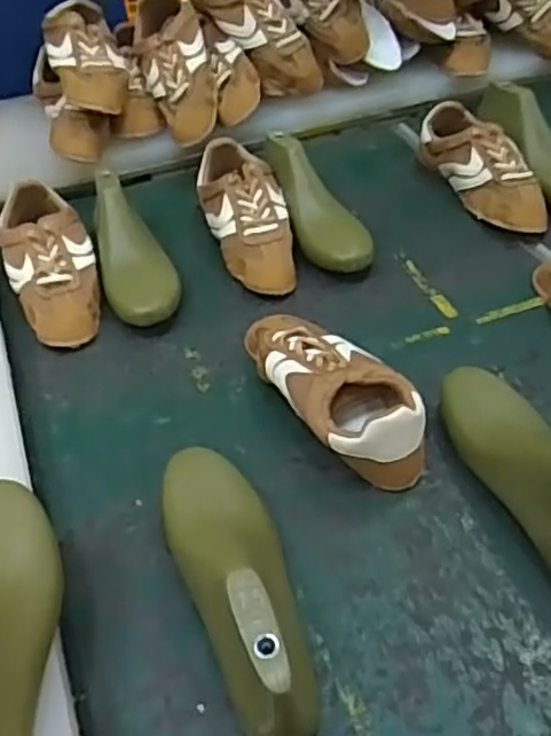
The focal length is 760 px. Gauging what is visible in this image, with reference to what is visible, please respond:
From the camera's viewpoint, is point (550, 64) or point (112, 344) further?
point (550, 64)

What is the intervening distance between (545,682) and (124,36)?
98.6cm

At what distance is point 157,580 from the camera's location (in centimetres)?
58.8

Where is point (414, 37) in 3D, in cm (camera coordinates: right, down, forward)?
(20.0, -47.7, 109.8)

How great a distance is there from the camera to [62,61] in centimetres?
98.2

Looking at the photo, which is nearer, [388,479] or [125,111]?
[388,479]

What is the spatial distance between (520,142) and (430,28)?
0.816ft

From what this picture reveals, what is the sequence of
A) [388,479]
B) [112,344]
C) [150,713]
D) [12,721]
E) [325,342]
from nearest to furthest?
[12,721]
[150,713]
[388,479]
[325,342]
[112,344]

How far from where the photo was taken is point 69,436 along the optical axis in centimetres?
70.4

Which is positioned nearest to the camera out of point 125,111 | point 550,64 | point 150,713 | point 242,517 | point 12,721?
point 12,721

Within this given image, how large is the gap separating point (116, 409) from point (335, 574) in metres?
0.272

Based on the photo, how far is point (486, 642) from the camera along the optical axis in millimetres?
540

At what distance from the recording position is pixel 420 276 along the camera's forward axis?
85.4 centimetres

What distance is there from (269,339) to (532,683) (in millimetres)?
366

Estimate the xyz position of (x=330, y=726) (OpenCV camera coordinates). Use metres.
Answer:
(0.037, 0.242, 0.507)

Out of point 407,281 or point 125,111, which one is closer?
point 407,281

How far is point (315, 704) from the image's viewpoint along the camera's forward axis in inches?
20.01

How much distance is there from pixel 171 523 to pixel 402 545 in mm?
186

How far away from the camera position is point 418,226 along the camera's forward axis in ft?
3.012

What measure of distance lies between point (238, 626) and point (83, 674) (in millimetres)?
151

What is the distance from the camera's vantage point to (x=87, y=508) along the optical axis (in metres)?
0.643

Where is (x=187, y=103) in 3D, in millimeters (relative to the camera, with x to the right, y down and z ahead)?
(-116, -347, 996)

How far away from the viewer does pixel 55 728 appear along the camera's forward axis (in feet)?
1.533
